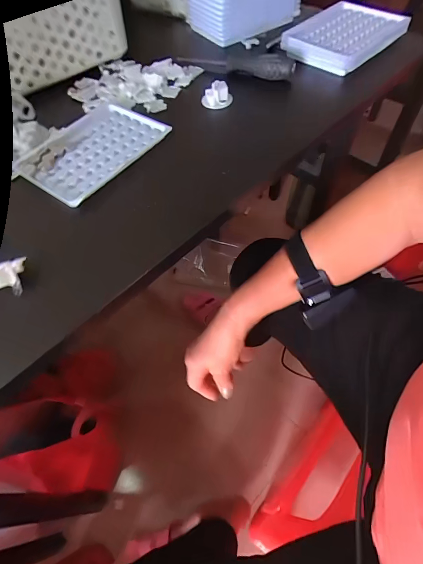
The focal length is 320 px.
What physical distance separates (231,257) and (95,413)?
0.624 metres

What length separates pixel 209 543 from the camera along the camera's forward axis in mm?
550

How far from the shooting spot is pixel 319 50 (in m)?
0.370

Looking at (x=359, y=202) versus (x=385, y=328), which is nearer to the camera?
(x=359, y=202)

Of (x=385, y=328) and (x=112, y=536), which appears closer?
(x=385, y=328)

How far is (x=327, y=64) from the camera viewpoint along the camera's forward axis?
36.8 cm

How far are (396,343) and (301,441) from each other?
0.563 metres

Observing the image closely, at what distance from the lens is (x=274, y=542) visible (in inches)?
23.61

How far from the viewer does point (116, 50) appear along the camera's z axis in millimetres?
410

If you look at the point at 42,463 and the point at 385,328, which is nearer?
the point at 385,328

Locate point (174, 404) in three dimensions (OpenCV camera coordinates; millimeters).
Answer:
(-114, 383, 1010)

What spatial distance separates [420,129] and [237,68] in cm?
124.3

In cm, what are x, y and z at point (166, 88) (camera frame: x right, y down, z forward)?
(-5.2, -22.3, 37.4)

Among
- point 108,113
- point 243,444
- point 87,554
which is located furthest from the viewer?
point 243,444

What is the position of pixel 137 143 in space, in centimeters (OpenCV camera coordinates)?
(-7.3, -13.7, 32.1)

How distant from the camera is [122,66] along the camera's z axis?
40.5 centimetres

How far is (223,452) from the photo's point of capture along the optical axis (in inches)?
39.22

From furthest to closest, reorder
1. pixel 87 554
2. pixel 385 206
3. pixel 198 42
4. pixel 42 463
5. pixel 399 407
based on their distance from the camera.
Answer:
pixel 87 554, pixel 42 463, pixel 198 42, pixel 385 206, pixel 399 407

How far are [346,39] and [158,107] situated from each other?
237 mm

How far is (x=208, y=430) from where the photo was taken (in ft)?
3.310

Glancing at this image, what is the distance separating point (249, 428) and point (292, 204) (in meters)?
0.745

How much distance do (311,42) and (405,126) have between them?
634 millimetres

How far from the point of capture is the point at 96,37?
1.264ft
